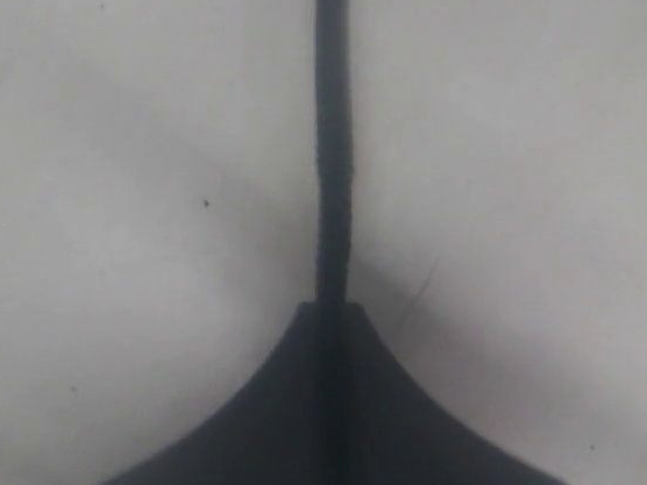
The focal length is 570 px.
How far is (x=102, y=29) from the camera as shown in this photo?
0.399ft

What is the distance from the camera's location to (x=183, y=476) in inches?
2.31

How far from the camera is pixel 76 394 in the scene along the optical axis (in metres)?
0.121

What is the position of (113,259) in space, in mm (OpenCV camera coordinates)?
(-43, 3, 120)

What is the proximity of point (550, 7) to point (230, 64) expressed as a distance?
72 millimetres

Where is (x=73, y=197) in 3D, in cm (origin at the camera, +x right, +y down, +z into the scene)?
(-5.2, -1.0, 12.0)

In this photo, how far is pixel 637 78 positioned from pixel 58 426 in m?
0.143

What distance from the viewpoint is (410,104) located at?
123 millimetres

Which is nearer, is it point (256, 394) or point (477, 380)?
point (256, 394)

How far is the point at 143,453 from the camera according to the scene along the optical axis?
122 mm

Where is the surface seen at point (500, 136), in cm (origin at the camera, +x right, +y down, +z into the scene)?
(3.9, -2.3, 12.3)

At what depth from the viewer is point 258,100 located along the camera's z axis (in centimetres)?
12.2

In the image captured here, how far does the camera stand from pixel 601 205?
124 millimetres

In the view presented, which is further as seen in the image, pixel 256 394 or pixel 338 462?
pixel 338 462

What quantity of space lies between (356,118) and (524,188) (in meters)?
0.040

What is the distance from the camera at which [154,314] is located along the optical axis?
11.9 cm

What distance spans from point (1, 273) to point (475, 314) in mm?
99

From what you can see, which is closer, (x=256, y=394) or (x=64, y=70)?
(x=256, y=394)

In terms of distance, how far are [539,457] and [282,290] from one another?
6.4 cm

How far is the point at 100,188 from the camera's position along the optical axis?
120mm

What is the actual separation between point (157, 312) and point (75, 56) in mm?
57
